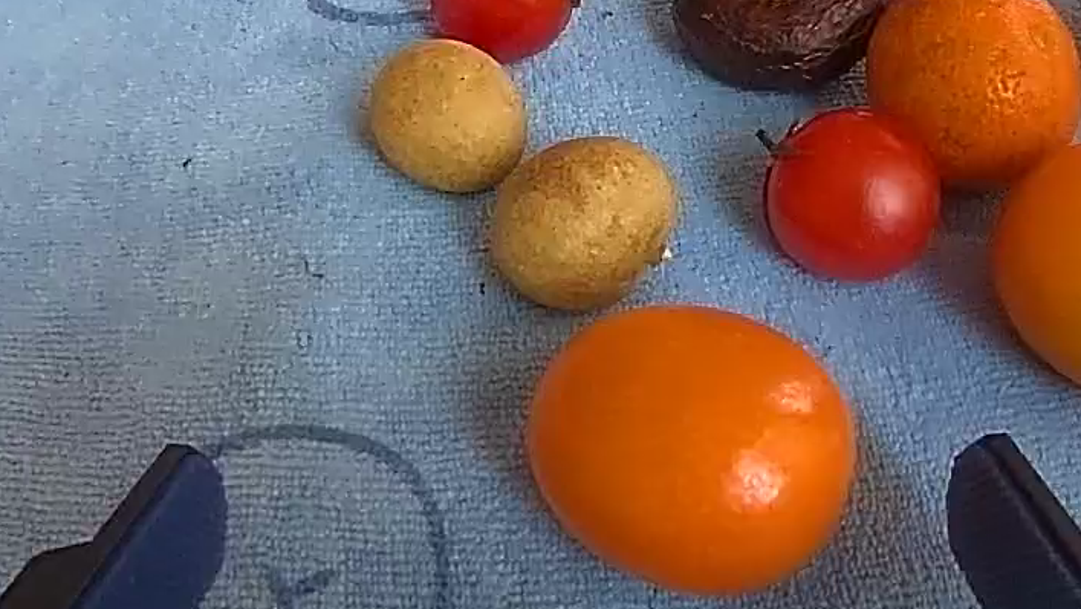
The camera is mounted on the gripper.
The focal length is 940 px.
**Question:** Tell me how far it is between the small red tomato located at x=853, y=193 and the small yellow fruit located at x=445, y=118.
A) 23.1 cm
B) 43.2 cm
C) 6.6 cm
D) 12.3 cm
**Answer:** C) 6.6 cm

**Question:** From this photo, how wide is the small red tomato located at x=853, y=193, in cm?
**Answer:** 2.7 cm

**Question:** What's the z-distance of the small yellow fruit located at x=445, y=118 from the camera?
A) 1.9 cm
B) 7.7 cm
C) 3.9 cm
D) 15.3 cm
**Answer:** D) 15.3 cm

**Question:** What's the camera depth reading for the small red tomato located at x=853, y=193?
A) 9.5 cm
B) 13.7 cm
C) 6.5 cm
**Answer:** B) 13.7 cm

